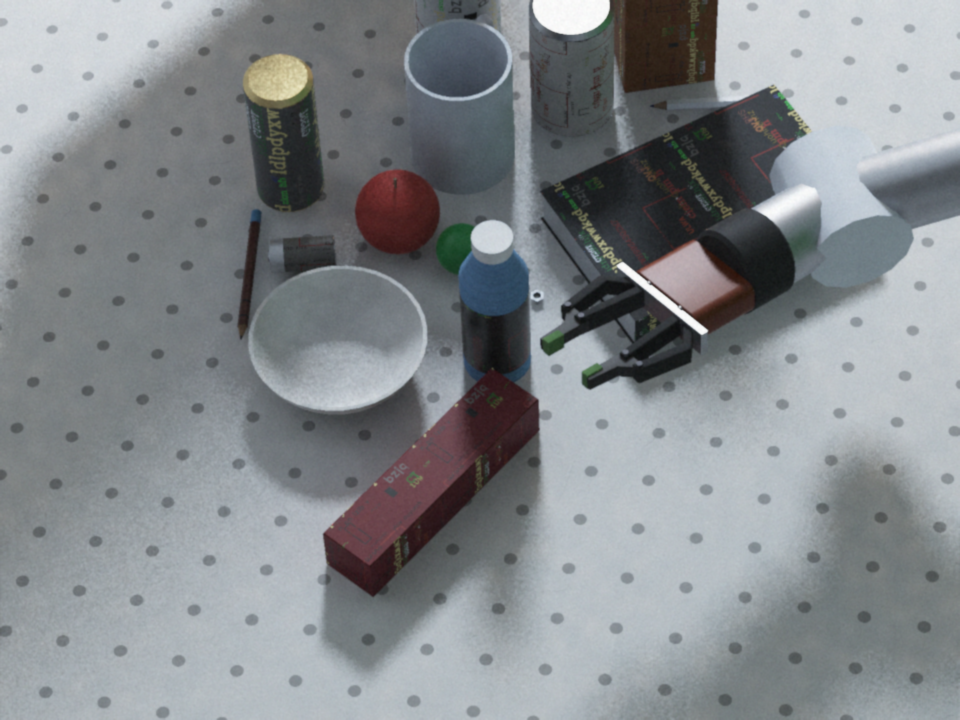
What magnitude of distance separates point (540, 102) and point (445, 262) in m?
0.167

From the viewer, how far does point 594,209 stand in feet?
8.302

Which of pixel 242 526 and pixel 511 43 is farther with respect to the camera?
pixel 511 43

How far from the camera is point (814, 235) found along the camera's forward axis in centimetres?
234.2

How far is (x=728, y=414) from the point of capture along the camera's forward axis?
2.457 meters

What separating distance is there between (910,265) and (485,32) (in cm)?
37.2

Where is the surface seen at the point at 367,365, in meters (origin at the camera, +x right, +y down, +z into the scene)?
(-0.085, 0.004, 2.488)

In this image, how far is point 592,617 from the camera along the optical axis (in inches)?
92.85

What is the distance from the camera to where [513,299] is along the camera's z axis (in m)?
2.397

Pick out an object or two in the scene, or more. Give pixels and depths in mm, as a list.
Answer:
- pencil (249, 271): 2539 mm
- box (431, 482): 2380 mm

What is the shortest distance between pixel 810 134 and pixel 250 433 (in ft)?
1.540

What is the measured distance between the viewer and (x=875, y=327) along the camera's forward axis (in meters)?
2.500

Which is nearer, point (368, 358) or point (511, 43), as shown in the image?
point (368, 358)

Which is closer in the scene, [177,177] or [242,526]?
[242,526]

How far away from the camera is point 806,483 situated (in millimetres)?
2420

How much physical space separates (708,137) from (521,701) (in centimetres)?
50.4

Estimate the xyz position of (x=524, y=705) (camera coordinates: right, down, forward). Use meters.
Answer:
(0.031, 0.242, 2.318)

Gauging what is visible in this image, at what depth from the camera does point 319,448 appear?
245.0 cm
